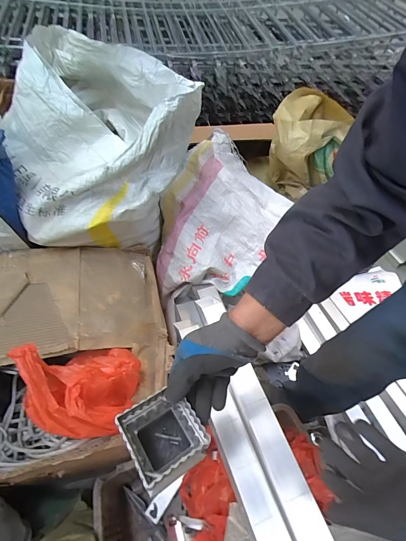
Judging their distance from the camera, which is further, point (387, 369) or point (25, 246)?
point (25, 246)

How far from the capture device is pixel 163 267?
2.788 ft

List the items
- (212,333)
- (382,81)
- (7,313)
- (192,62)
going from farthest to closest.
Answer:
(382,81), (192,62), (7,313), (212,333)

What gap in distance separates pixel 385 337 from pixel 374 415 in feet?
2.102

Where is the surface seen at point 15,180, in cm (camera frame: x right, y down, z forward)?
(-42.5, -20.5, 69.2)

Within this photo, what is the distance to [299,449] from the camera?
29.14 inches

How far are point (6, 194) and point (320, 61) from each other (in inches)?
80.67

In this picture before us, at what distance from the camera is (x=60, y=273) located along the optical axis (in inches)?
28.02

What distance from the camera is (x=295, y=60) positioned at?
186.1 cm

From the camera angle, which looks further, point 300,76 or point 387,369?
point 300,76

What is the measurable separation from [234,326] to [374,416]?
95.3cm

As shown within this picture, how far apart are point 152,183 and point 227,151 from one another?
0.381 m

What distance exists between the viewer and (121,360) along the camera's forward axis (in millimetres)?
600

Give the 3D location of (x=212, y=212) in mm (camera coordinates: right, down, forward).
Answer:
(26, -158, 833)

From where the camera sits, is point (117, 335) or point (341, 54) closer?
point (117, 335)

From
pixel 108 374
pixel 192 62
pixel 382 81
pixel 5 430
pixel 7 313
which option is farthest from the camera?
pixel 382 81

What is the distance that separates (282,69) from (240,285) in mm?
1717

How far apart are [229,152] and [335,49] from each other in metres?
1.584

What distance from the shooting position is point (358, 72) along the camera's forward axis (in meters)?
2.060

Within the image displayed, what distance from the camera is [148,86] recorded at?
29.61 inches

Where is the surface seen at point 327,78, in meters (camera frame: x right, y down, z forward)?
(0.818, -1.267, 1.996)

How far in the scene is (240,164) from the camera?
3.212 feet

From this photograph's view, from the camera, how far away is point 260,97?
2.044 metres
